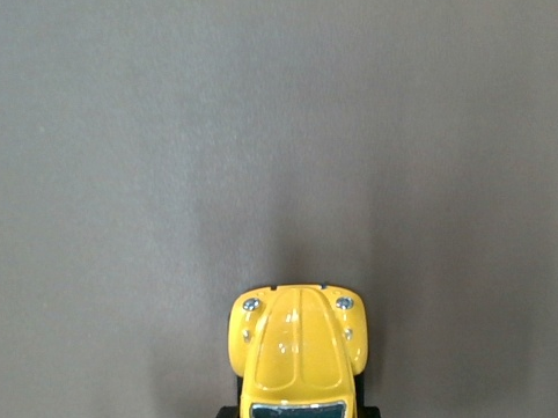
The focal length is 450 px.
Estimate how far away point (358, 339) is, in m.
0.145
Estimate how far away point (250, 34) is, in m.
0.156
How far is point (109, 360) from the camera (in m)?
0.165
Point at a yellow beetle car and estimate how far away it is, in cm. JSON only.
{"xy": [295, 336], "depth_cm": 13.8}
